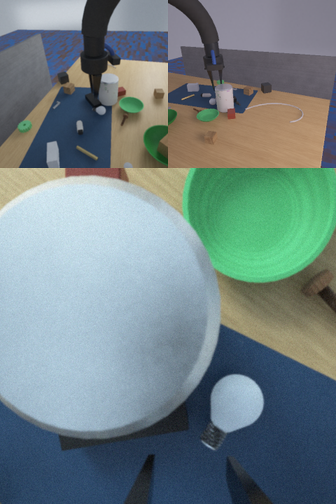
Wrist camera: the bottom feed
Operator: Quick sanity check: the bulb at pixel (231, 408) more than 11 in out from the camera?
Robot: no
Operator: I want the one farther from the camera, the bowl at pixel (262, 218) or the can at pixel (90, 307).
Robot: The bowl is the farther one.
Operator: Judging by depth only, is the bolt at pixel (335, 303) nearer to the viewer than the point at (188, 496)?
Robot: yes
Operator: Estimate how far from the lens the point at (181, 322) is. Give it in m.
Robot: 0.075 m.
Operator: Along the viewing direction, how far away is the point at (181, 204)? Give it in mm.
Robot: That's 180 mm.
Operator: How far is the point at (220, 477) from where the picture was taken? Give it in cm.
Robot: Estimated at 19.1 cm.
